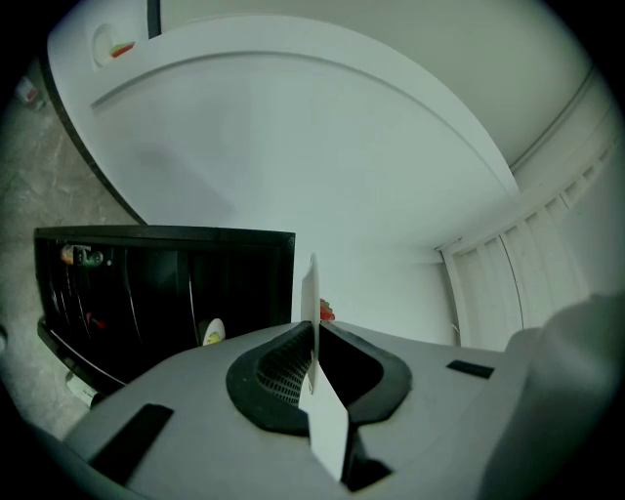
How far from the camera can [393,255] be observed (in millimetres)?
1238

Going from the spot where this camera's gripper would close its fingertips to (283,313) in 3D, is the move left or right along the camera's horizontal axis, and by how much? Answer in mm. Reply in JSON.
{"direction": "left", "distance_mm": 56}

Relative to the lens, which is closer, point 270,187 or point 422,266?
point 270,187

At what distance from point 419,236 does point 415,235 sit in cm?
6.5

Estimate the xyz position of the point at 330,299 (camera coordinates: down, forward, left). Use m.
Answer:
(0.354, 1.007, -0.116)

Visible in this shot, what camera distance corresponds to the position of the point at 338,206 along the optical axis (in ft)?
2.461

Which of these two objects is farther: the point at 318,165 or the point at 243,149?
the point at 318,165

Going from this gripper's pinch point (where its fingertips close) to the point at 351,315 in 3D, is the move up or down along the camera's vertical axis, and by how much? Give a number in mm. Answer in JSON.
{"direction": "down", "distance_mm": 431}

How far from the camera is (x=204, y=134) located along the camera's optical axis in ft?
1.129

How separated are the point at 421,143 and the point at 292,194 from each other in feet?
1.901

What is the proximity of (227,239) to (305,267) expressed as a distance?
0.861 metres

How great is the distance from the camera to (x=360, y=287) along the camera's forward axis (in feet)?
3.561

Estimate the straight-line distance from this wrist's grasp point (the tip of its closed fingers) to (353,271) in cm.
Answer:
105.1

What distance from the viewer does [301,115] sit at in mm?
352

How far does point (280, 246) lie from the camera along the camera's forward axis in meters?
0.208

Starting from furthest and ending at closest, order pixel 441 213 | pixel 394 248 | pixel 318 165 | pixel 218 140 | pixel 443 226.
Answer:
pixel 394 248, pixel 443 226, pixel 441 213, pixel 318 165, pixel 218 140

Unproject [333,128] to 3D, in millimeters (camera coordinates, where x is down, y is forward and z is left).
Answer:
(-388, 394, -62)

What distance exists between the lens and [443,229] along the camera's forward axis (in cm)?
100.2

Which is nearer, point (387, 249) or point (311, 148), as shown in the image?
point (311, 148)

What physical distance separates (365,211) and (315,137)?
1.628 feet

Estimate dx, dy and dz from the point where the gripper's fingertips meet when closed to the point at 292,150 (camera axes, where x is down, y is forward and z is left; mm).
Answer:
(-402, 353, 85)

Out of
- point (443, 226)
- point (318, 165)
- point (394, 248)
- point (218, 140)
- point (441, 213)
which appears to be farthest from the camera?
point (394, 248)

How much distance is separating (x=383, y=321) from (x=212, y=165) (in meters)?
1.415

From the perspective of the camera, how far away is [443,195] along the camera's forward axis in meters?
0.658

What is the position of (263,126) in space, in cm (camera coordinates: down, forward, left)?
(-38.5, 37.0, 16.0)

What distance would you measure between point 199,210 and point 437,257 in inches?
84.10

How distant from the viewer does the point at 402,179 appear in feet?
1.907
